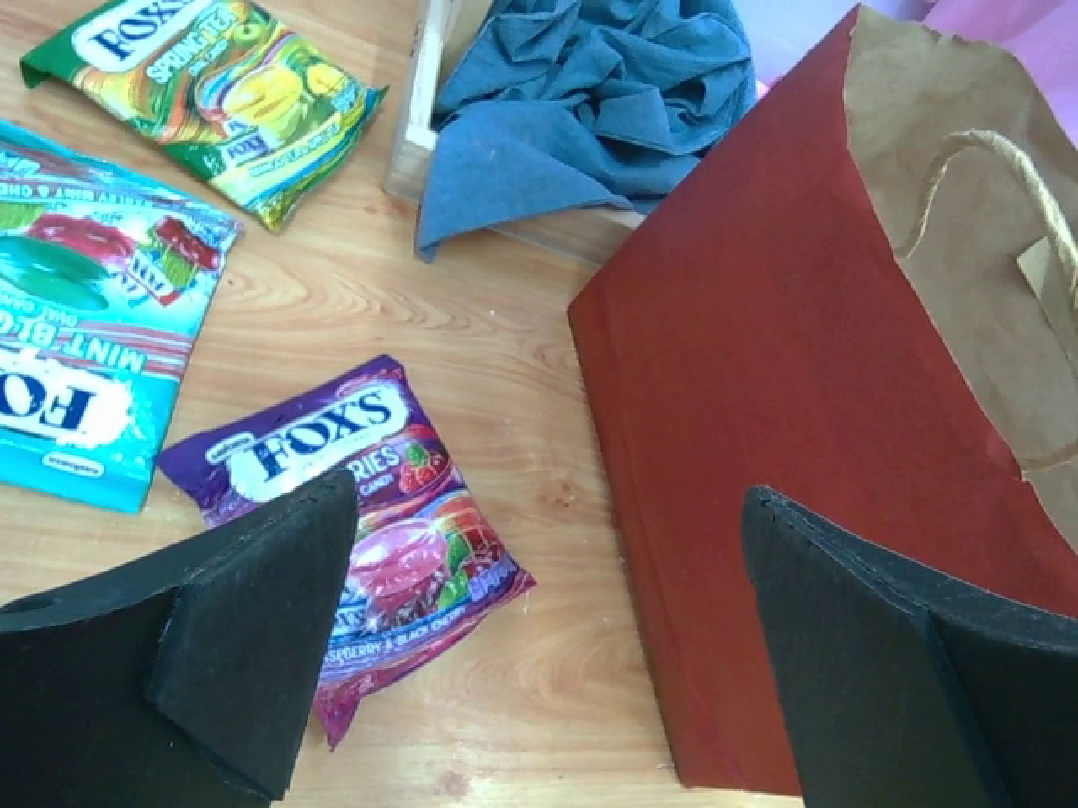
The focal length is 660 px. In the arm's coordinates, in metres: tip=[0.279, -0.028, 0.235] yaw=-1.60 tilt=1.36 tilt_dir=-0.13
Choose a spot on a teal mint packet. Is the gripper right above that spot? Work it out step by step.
Teal mint packet: at (85, 337)
Spot straight below the gripper: (364, 614)
Error right in the picture ≈ -0.145 m
Error up in the picture ≈ 0.110 m
Picture right, in the arm's axes = (cos(yaw), sin(yaw)) = (cos(-1.60), sin(-1.60)) = (-0.029, -1.000)
Picture up, in the arm's axes = (-sin(yaw), cos(yaw)) = (1.000, -0.029)
Move = error right × picture right + error up × picture up = -0.145 × (-0.029, -1.000) + 0.110 × (1.000, -0.029) = (0.114, 0.142) m
Goal = tip + move = (0.279, -0.028) + (0.114, 0.142) = (0.393, 0.114) m
Distance to move = √(0.114² + 0.142²) = 0.182 m
Lined up (within 0.02 m)? 0.182 ≥ 0.02, so no
